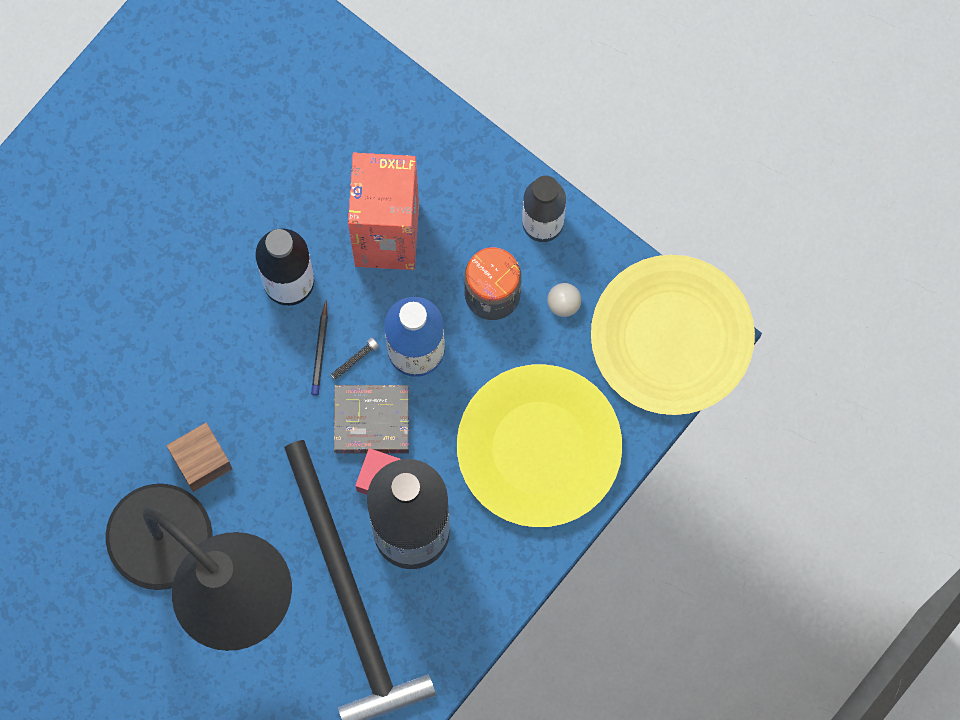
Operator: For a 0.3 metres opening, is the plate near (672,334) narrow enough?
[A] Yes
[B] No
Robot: A
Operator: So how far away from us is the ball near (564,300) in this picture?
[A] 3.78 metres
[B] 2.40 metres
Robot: A
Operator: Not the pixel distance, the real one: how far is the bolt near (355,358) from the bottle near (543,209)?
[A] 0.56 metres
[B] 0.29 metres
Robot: B
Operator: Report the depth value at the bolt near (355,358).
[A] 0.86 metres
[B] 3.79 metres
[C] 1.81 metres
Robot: B
